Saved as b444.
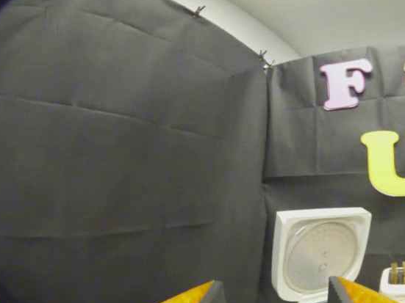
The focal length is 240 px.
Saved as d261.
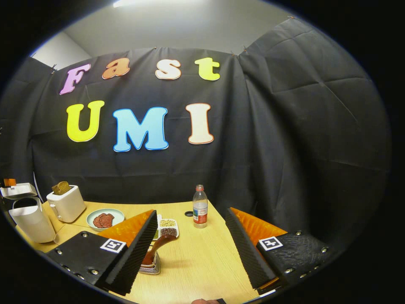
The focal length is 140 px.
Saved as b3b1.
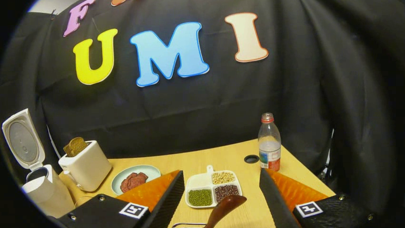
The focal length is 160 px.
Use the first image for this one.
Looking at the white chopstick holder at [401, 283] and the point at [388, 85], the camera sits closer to the white chopstick holder at [401, 283].
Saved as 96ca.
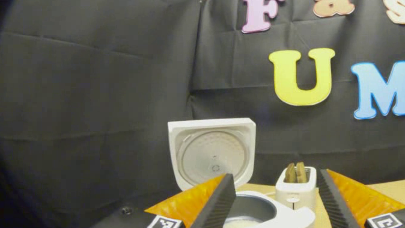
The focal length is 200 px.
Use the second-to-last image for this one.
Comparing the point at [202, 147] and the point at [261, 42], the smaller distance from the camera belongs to the point at [261, 42].
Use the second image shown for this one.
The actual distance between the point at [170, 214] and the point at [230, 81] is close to 1.091 metres.
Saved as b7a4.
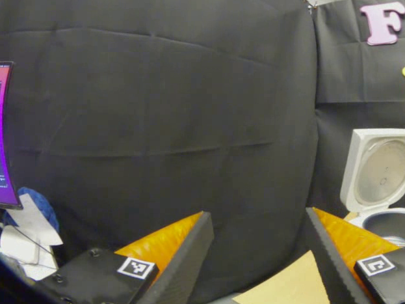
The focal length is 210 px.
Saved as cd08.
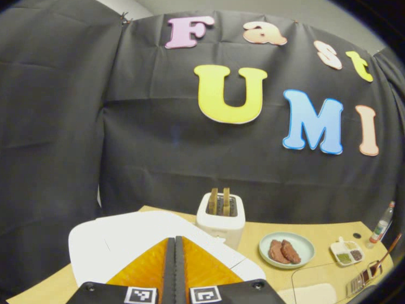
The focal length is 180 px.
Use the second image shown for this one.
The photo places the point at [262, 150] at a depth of 0.732 metres.
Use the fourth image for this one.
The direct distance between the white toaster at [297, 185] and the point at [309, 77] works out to 0.624 metres.
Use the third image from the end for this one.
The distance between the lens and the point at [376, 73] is 0.620 metres.
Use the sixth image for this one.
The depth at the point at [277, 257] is 0.414 metres.
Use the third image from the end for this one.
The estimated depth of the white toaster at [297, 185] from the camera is 0.568 metres.
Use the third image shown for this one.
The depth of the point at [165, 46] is 0.650 metres.
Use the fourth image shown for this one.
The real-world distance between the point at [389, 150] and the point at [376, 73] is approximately 0.457 metres.
